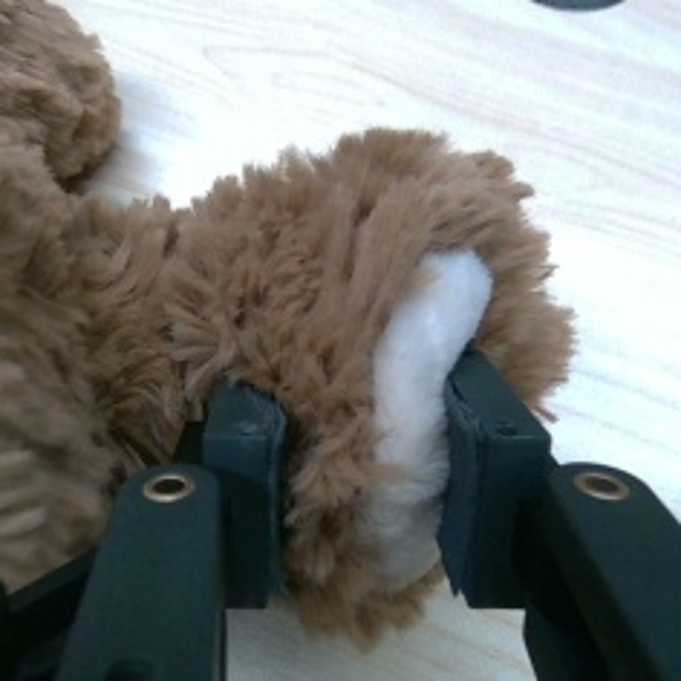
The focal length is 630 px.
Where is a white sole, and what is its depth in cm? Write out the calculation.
Location: (425, 376)
Opposite edges: (384, 580), (447, 251)
Size in the image = √((447 − 384)² + (580 − 251)²) = 335 px
Real size ≈ 4.6 cm
Distance from the camera = focal length × real size / size in the image = 630 × 4.6 / 335 = 8.7 cm
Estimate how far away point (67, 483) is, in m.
0.088
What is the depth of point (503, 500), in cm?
7.2
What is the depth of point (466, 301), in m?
0.085
